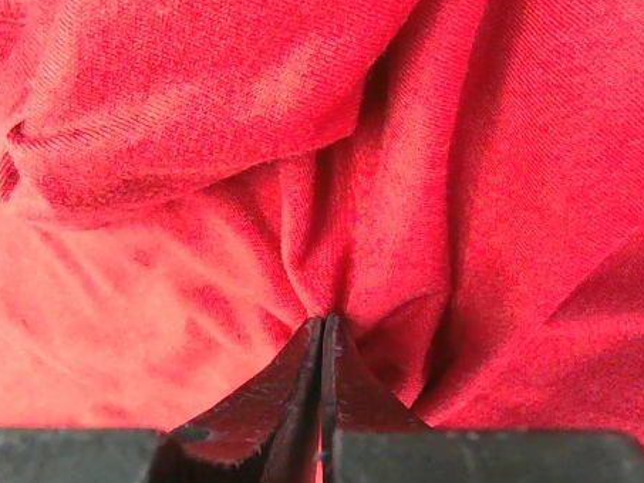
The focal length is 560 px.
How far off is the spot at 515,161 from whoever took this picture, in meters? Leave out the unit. 0.112
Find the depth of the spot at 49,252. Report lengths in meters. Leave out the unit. 0.193
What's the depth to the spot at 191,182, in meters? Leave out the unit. 0.110
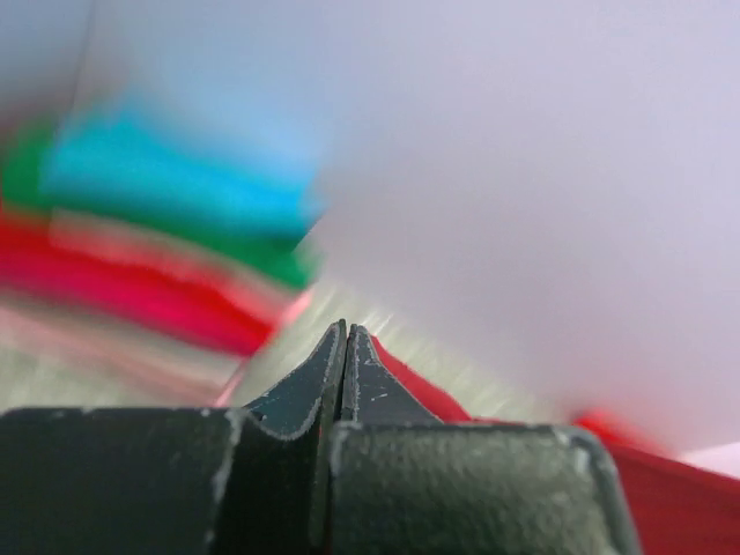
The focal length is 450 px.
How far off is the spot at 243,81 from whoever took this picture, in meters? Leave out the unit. 0.493
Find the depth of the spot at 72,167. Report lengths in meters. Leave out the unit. 0.413
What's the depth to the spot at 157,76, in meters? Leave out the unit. 0.501
